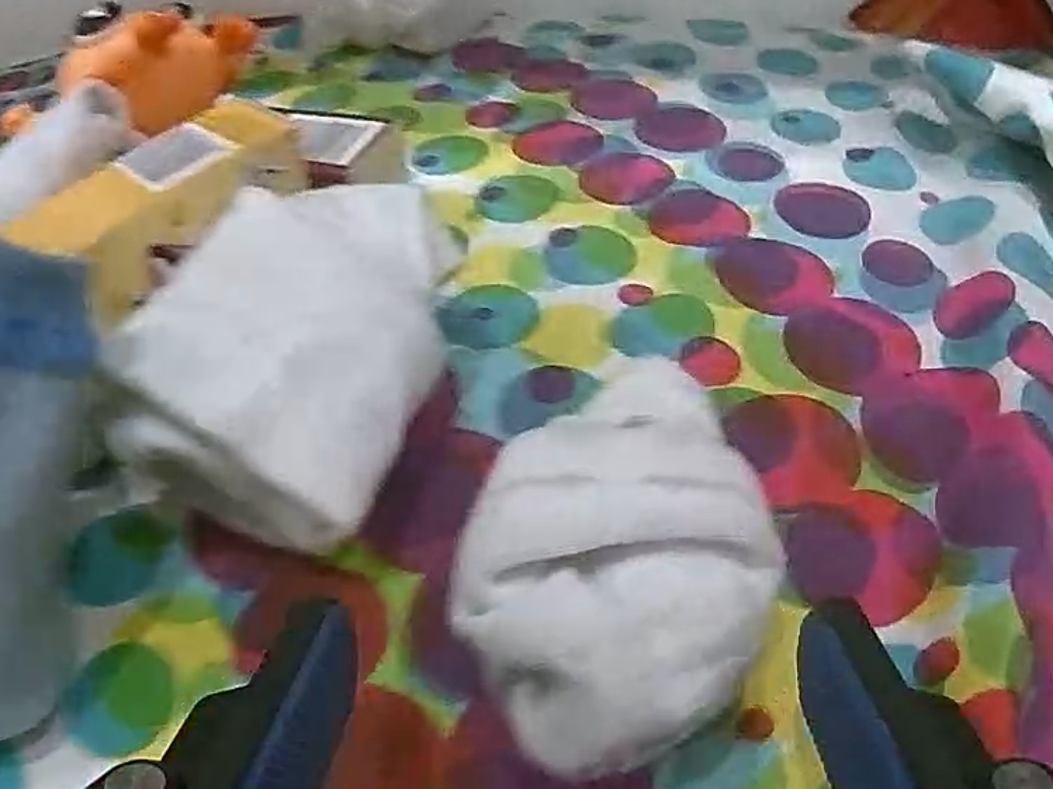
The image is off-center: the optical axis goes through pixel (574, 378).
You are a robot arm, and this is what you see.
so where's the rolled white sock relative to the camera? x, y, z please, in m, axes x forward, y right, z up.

0.118, 0.007, -0.025

